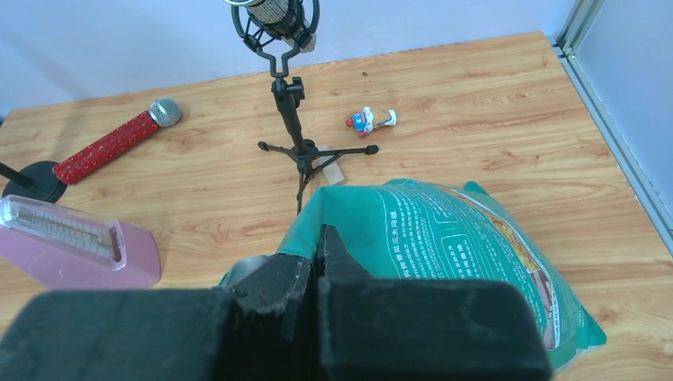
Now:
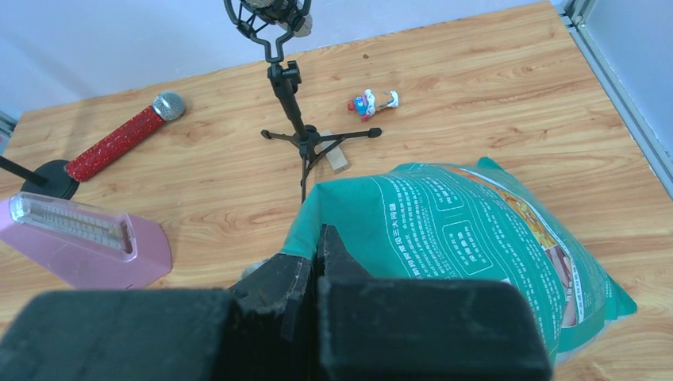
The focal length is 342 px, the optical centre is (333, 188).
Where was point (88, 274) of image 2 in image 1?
[73, 282]
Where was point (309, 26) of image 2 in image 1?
[313, 43]
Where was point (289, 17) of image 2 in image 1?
[296, 33]
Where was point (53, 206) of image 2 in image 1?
[42, 211]
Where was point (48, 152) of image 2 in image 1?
[36, 153]
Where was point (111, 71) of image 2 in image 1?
[107, 73]
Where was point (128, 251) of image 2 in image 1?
[117, 259]
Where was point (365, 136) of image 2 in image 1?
[362, 152]
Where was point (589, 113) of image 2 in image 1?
[579, 141]
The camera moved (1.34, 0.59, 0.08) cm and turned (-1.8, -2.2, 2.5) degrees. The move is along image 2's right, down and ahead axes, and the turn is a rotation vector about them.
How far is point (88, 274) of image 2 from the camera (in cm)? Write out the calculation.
Same point in image 1: (73, 282)
Lens distortion: small
Without the rotation = (73, 282) rotated by (1.8, 2.2, -2.5) degrees = (99, 279)
Disparity in x = 99 - 88 = 11 px
Pixels from centre = 99 - 333 = -234 px
Depth = (focal length · move right - pixels from centre · move ahead) / disparity = (342 · 1.34 - (-234) · 0.08) / 11 = (458.28 - (-18.72)) / 11 = 477 / 11 = 43.4 cm
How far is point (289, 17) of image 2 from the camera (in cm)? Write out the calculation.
Same point in image 1: (296, 33)
Lens distortion: small
Without the rotation = (296, 33) rotated by (1.8, 2.2, -2.5) degrees = (302, 22)
Disparity in x = 302 - 289 = 13 px
Pixels from centre = 302 - 333 = -31 px
Depth = (focal length · move right - pixels from centre · move ahead) / disparity = (342 · 1.34 - (-31) · 0.08) / 13 = (458.28 - (-2.48)) / 13 = 460.76 / 13 = 35.4 cm
